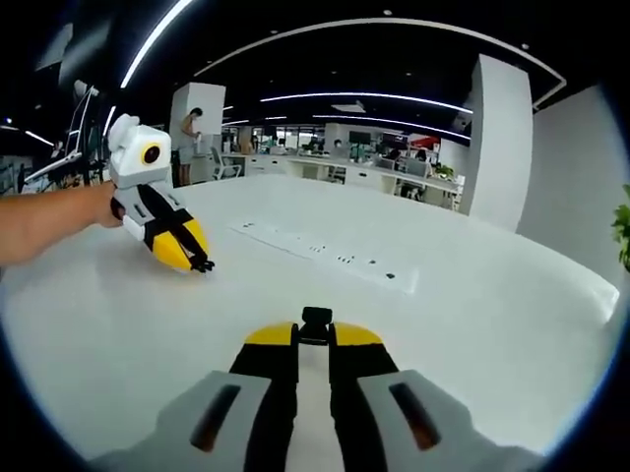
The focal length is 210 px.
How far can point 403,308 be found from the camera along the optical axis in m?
0.171

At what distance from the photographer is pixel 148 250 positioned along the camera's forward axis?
8.57 inches

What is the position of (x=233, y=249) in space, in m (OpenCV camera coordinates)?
(-0.102, 0.018, 0.251)

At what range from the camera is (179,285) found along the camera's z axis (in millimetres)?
170

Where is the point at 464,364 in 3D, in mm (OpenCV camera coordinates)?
(116, 100, 104)

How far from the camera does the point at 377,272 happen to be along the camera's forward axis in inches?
8.96

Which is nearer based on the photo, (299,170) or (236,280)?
(236,280)

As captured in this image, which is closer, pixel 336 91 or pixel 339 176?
pixel 339 176

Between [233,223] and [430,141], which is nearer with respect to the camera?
[233,223]

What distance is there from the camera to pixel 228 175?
2832 millimetres

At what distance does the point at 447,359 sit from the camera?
0.368 feet

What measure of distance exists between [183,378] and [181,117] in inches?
192.26

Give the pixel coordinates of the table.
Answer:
(118, 324)

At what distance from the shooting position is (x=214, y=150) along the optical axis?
9.328 feet

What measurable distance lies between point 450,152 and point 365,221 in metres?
5.545

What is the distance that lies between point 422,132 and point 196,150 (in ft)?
17.425

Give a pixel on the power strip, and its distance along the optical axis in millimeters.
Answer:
[325, 256], 256 millimeters

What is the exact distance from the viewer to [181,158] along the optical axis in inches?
137.49

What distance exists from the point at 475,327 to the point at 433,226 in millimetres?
323
